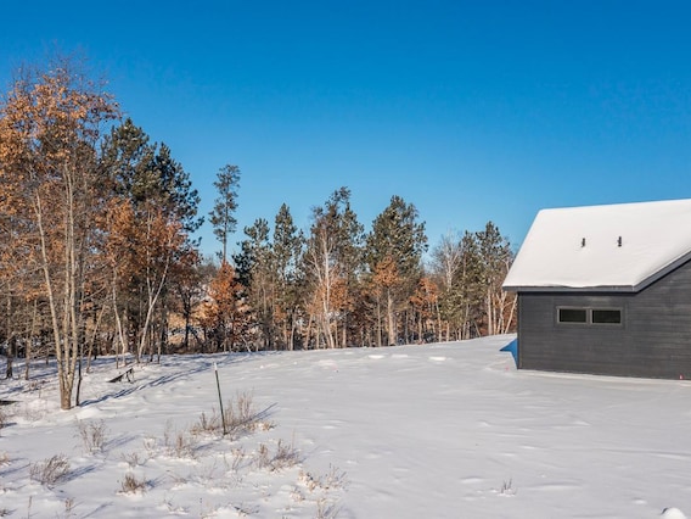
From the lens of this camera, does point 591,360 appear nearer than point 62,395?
No

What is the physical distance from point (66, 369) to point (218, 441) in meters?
5.63

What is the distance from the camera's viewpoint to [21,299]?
1559 centimetres

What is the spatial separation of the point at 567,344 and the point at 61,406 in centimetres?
1271

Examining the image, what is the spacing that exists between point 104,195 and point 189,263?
9275mm

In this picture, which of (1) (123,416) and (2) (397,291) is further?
(2) (397,291)

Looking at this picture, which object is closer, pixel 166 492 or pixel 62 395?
pixel 166 492

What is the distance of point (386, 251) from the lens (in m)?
35.6

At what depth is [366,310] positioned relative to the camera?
127ft

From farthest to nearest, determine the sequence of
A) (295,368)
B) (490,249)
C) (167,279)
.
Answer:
(490,249)
(167,279)
(295,368)

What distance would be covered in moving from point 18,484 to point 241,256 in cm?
3197

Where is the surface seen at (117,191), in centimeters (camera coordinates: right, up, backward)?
(-1046, 309, -2249)

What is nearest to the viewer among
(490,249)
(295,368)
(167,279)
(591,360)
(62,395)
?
(62,395)

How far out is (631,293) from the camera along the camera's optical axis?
12631mm

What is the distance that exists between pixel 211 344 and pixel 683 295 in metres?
30.7

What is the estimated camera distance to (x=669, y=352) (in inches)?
483

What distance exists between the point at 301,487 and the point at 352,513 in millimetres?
802

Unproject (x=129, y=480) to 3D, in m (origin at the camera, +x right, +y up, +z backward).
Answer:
(-2.17, -2.22, -4.92)

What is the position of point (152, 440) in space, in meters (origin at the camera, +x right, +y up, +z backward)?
(-2.72, -2.55, -6.91)

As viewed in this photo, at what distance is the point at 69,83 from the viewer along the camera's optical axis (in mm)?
10852

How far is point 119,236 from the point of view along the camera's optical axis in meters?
16.2

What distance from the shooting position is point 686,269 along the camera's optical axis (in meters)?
12.3

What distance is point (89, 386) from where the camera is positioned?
13.9m
